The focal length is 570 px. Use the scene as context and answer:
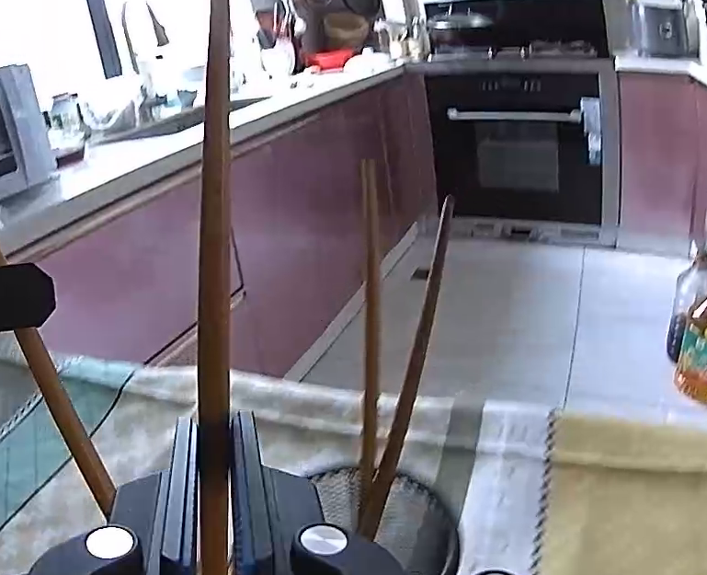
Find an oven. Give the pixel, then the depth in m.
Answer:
(518, 147), 2.263 m

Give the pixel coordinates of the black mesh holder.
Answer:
(408, 524)

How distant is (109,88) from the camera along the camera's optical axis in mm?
1491

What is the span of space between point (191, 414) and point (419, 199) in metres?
2.23

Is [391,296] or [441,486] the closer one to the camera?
[441,486]

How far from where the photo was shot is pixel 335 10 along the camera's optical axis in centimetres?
259.6

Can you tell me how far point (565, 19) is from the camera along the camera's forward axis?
88.07 inches

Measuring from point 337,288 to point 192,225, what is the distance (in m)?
0.79

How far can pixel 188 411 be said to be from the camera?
422 mm

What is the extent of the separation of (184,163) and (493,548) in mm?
989

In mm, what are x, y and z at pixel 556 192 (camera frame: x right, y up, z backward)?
(881, 392, -2283)

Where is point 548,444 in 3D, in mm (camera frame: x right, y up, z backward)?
(135, -102, -354)

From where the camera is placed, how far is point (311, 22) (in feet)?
8.21

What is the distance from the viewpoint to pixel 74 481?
1.198 ft

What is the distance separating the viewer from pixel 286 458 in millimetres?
382

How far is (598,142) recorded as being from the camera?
2099 mm

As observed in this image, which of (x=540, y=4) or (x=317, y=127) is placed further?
(x=540, y=4)

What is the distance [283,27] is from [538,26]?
1.15m

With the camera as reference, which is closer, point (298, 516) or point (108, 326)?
point (298, 516)
